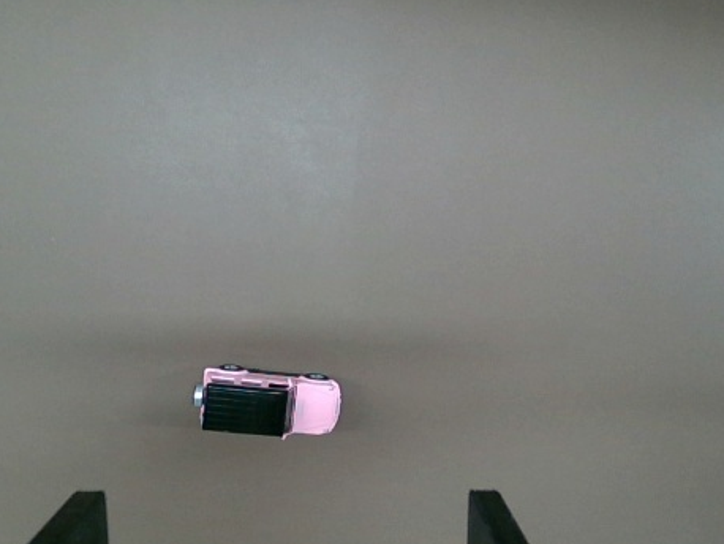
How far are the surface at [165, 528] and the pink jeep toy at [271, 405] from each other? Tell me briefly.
Around 0.18 meters, point to point.
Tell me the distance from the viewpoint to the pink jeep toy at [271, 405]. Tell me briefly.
I'd say 0.53 meters.
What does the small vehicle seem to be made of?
Painted metal or hard plastic
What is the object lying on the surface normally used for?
It is normally used for play or for display in a collection.
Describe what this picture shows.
A small pink toy car with a black roof sits on a plain grey surface, with two dark gripper tips at the bottom edge.
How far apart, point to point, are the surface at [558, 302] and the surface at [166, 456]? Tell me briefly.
~0.41 meters
